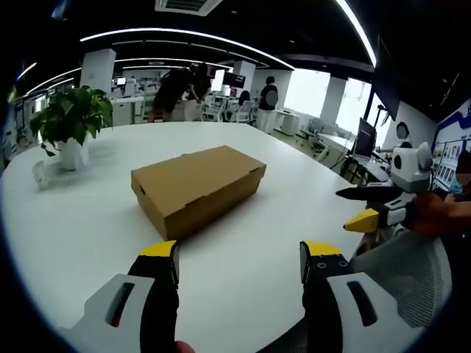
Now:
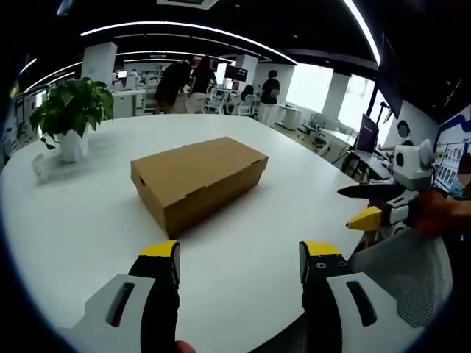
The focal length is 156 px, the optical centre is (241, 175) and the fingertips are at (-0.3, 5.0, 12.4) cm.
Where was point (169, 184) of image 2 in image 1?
[169, 193]
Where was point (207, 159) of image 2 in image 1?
[206, 169]
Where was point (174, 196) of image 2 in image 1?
[174, 206]
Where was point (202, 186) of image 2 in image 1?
[202, 195]
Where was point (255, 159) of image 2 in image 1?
[253, 167]
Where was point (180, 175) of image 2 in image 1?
[180, 185]
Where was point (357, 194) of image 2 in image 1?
[355, 196]
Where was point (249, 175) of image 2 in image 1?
[246, 184]
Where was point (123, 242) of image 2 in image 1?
[123, 249]
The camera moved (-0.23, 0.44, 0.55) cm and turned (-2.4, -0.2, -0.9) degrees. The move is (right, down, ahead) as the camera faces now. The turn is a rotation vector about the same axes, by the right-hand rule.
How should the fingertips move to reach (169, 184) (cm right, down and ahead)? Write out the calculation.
Match in image 1: (169, 193)
Lens distortion: small
Corrected for the turn = (169, 193) rotated by (2.4, 0.2, 0.9) degrees = (170, 185)
Shift in x = 170 - 169 = 1 px, too small to triangulate
Depth by eye ≈ 23.5 cm
Right of the camera ≈ -11.7 cm
Down from the camera ≈ 1.4 cm
Offset = (right, down, depth) - fingertips = (-11.7, 1.4, 23.5) - (-0.3, 5.0, 12.4) = (-11.4, -3.6, 11.1) cm
Between the fingers? no
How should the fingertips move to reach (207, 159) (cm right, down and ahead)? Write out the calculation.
Match in image 1: (206, 169)
Lens distortion: small
Corrected for the turn = (206, 169) rotated by (2.4, 0.2, 0.9) degrees = (207, 162)
Shift in y = 162 - 159 = 3 px, too small to triangulate
Depth by eye ≈ 32.7 cm
Right of the camera = (x - centre x) * depth / focal length = (207 - 241) * 32.7 / 156 = -7.1 cm
Down from the camera = (y - centre y) * depth / focal length = (159 - 175) * 32.7 / 156 = -3.4 cm
Offset = (right, down, depth) - fingertips = (-7.1, -3.4, 32.7) - (-0.3, 5.0, 12.4) = (-6.8, -8.4, 20.3) cm
Between the fingers? no
